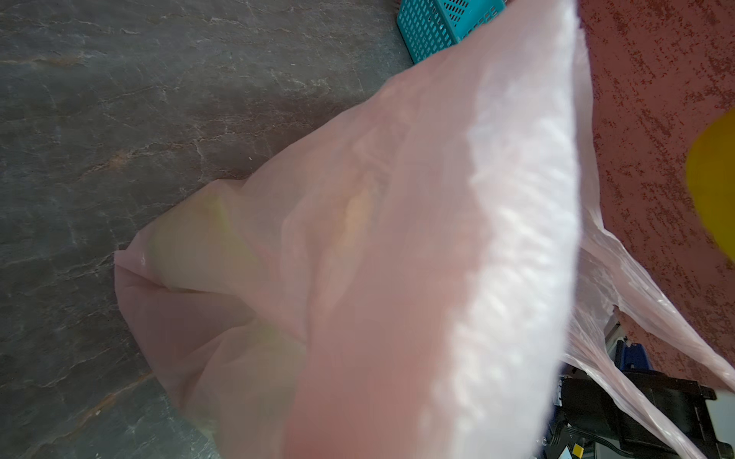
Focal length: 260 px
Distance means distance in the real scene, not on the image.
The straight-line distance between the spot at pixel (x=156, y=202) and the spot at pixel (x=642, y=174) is 78.2cm.
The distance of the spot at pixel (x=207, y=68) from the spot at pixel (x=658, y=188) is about 76.9cm.
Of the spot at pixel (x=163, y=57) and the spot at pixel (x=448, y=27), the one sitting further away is the spot at pixel (x=448, y=27).
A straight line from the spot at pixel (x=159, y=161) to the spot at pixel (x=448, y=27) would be 42.4cm long.
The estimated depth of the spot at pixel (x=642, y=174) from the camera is 50.2cm.
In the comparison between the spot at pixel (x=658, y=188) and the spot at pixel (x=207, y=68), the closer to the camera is the spot at pixel (x=207, y=68).
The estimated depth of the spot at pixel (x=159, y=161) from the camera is 24.3cm.
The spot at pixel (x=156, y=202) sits 23.1cm from the camera.
